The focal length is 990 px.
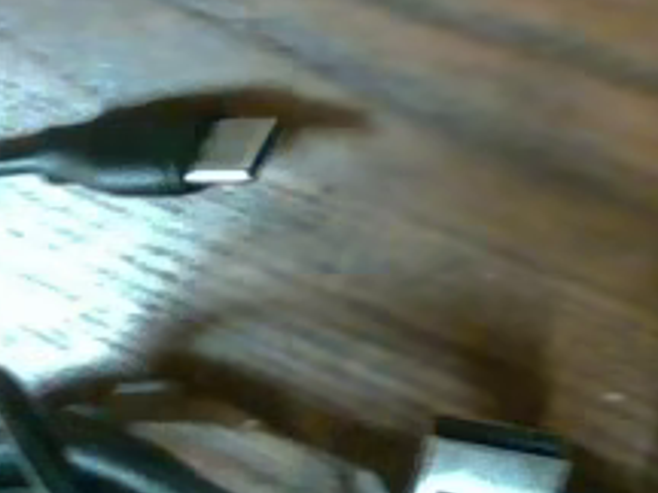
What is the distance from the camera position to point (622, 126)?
87 millimetres

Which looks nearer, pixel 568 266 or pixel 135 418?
pixel 568 266

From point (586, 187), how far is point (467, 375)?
0.077 feet

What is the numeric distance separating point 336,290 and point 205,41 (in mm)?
29

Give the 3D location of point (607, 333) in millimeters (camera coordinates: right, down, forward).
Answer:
(27, 8, 93)

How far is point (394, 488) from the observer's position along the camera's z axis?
10.9 cm

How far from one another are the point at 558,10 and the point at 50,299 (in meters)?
0.072

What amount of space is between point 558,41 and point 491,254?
0.021m

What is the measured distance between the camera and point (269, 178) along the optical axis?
105 mm

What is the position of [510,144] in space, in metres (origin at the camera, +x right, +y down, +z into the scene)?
(0.017, -0.009, 0.092)

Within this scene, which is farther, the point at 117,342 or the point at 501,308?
the point at 117,342

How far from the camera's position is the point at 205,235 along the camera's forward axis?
0.111 meters

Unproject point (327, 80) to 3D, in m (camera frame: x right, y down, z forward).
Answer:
(0.000, -0.016, 0.099)

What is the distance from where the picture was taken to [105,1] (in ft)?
0.357

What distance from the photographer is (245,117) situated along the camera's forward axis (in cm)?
10.5

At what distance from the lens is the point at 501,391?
0.099 metres

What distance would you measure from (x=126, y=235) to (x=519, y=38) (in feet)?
0.170

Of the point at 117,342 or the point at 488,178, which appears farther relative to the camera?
the point at 117,342

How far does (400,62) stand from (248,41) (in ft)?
0.055

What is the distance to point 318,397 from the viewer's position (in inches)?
4.33

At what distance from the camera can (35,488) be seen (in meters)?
0.111
